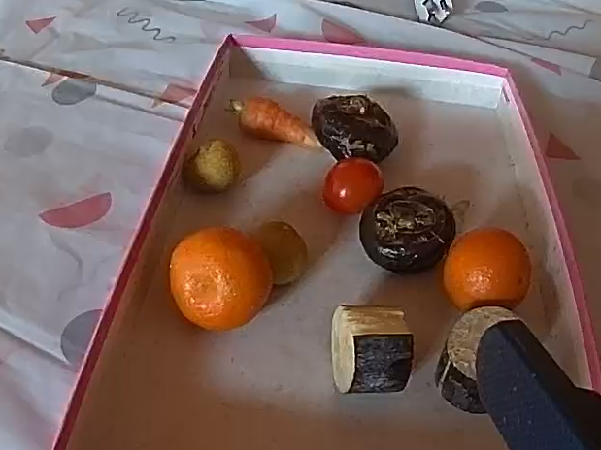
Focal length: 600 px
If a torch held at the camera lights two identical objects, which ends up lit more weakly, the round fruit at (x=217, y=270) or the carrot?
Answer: the carrot
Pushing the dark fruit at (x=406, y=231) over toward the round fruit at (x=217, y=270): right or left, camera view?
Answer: left
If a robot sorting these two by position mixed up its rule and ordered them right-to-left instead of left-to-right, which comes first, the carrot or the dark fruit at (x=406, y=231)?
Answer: the dark fruit
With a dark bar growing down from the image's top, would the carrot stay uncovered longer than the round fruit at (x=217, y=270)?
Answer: no
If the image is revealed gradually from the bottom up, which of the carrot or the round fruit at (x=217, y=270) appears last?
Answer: the carrot
